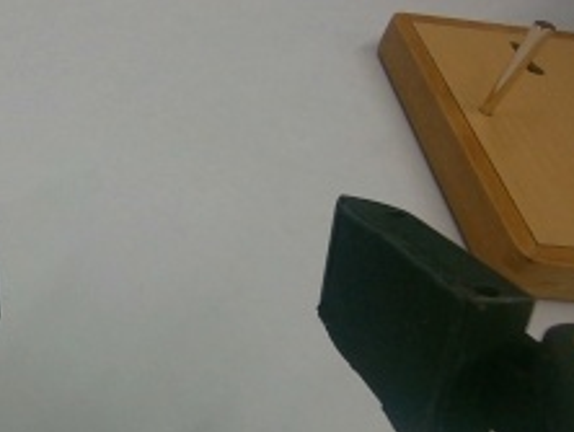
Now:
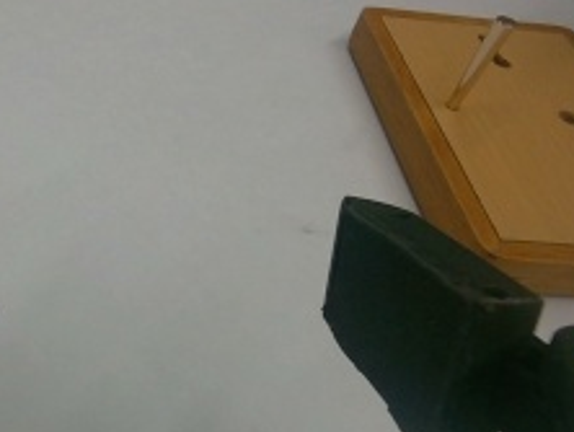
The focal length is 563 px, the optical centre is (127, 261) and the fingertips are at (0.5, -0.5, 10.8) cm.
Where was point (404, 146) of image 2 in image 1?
[436, 150]
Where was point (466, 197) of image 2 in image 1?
[502, 202]
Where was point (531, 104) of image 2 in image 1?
[566, 111]
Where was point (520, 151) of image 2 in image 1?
[556, 157]
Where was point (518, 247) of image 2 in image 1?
[556, 252]
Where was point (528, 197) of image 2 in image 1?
[565, 203]
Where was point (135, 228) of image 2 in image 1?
[153, 229]
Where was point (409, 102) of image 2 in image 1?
[442, 107]
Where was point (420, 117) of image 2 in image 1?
[453, 122]
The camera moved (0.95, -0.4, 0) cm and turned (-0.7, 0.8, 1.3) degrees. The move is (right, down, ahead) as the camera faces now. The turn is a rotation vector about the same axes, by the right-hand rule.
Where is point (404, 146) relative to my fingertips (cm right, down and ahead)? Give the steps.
In image 1: (436, 150)
Lens distortion: small
Without the rotation = (436, 150) rotated by (0.7, -0.8, -1.3) degrees = (424, 137)
Shift in x = 424 − 404 = 20 px
Pixels from centre = 424 − 127 = 297 px
Depth = (focal length × move right − pixels from centre × move ahead) / shift = (563 × 0.95 − 297 × 0) / 20 = (534.85 − 0) / 20 = 534.85 / 20 = 26.7 cm
Right of the camera = (x − centre x) × depth / focal length = (404 − 127) × 26.7 / 563 = 13.1 cm
Down from the camera = (y − centre y) × depth / focal length = (146 − 261) × 26.7 / 563 = -5.5 cm
Offset = (right, down, depth) − fingertips = (13.1, -5.5, 26.7) − (0.5, -0.5, 10.8) = (12.6, -5.0, 15.9) cm
Is that point where the fingertips would close? no
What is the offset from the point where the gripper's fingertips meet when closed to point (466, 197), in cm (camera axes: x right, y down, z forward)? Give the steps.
In image 1: (502, 202)
Lens distortion: small
Without the rotation = (502, 202) rotated by (0.7, -0.8, -1.3) degrees = (490, 187)
Shift in x = 490 − 466 = 24 px
Pixels from centre = 490 − 127 = 363 px
Depth = (focal length × move right − pixels from centre × move ahead) / shift = (563 × 0.95 − 363 × 0) / 24 = (534.85 − 0) / 24 = 534.85 / 24 = 22.3 cm
Right of the camera ≈ 13.6 cm
Down from the camera ≈ -2.6 cm
Offset = (right, down, depth) − fingertips = (13.6, -2.6, 22.3) − (0.5, -0.5, 10.8) = (13.1, -2.1, 11.5) cm
Is that point where the fingertips would close? no
